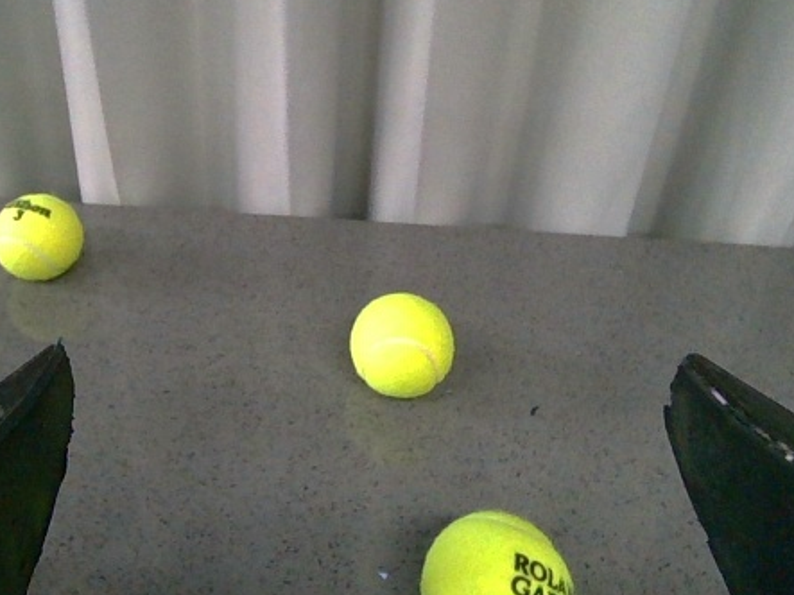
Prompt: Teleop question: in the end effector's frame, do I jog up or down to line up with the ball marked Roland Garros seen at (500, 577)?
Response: down

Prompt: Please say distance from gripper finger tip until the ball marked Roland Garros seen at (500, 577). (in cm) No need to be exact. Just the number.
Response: 25

